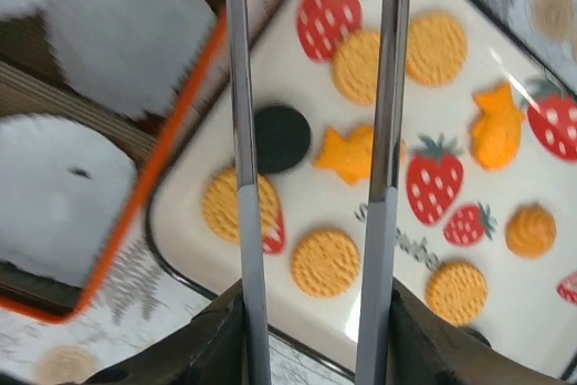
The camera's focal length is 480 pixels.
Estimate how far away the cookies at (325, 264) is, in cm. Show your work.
True size: about 4.9 cm
Opposite edges: (325, 228), (325, 298)
Size in the image = 298 - 228 = 70 px
Distance from the camera = focal length * true size / size in the image = 480 * 4.9 / 70 = 33.6 cm
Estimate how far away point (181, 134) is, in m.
0.30
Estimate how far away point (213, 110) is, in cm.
30.6
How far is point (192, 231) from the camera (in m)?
0.31
